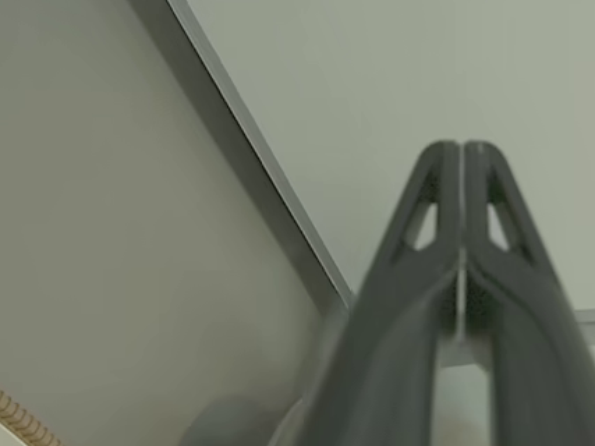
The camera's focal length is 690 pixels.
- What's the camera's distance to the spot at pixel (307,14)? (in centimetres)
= 65.2
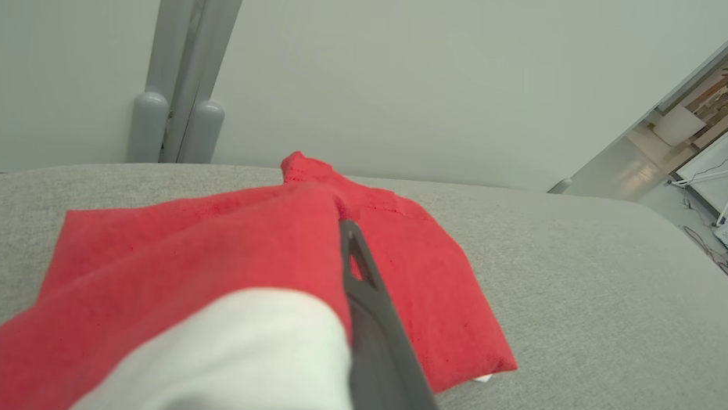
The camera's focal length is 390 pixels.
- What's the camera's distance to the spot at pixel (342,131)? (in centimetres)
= 62.4
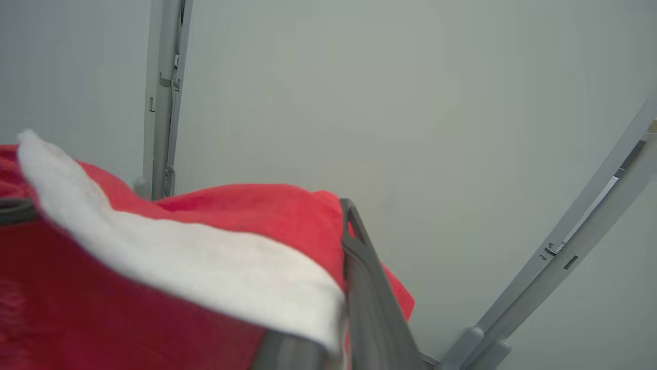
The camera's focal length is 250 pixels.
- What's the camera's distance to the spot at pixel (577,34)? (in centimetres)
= 39.5
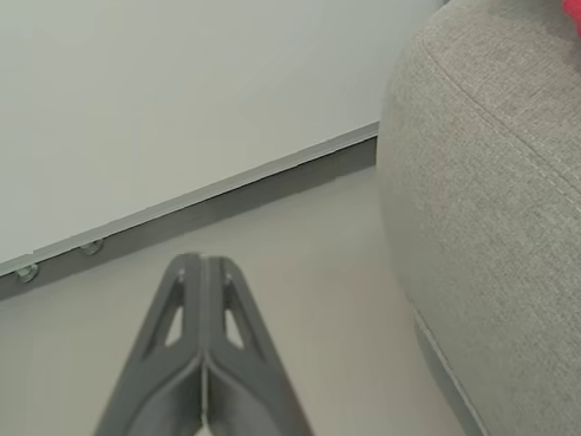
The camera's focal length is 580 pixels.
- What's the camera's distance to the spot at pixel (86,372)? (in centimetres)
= 68.4
